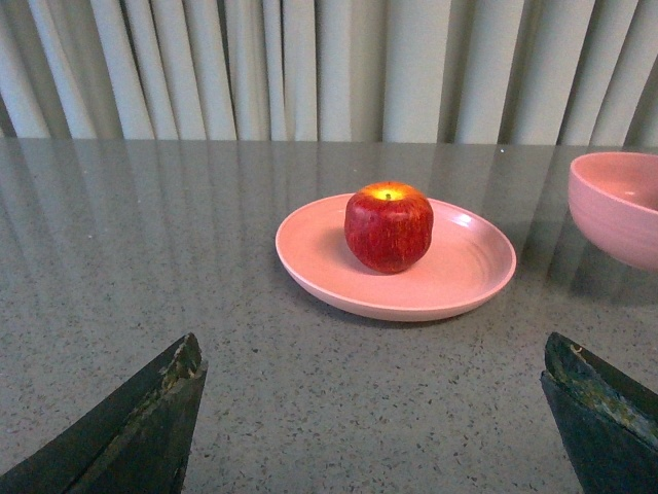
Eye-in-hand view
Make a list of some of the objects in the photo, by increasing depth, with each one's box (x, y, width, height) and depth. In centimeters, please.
- pink bowl: [569, 152, 89, 120], 27.6 cm
- red apple: [344, 181, 90, 93], 30.2 cm
- pink plate: [276, 193, 240, 128], 35.5 cm
- white curtain: [0, 0, 658, 146], 66.1 cm

